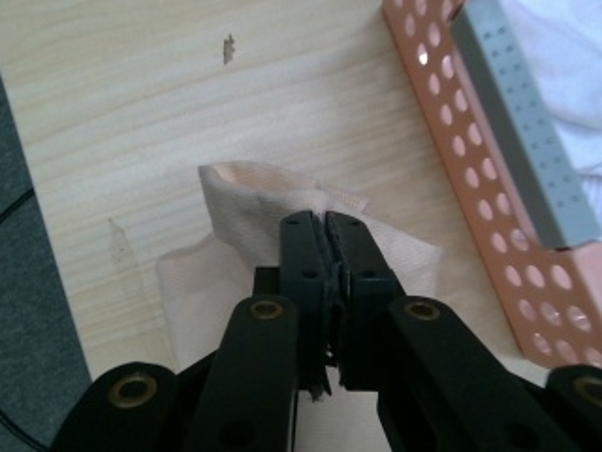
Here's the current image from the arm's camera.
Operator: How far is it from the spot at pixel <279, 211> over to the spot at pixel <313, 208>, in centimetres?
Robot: 1.2 centimetres
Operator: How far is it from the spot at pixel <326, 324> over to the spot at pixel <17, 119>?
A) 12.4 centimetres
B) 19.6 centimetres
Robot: B) 19.6 centimetres
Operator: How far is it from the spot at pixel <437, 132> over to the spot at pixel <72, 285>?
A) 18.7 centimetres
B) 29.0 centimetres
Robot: A) 18.7 centimetres
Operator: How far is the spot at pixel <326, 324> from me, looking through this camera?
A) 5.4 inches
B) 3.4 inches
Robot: B) 3.4 inches
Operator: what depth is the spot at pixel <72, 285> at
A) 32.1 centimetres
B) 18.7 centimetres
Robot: B) 18.7 centimetres
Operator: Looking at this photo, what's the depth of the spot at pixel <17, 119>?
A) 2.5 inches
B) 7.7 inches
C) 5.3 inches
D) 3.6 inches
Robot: B) 7.7 inches
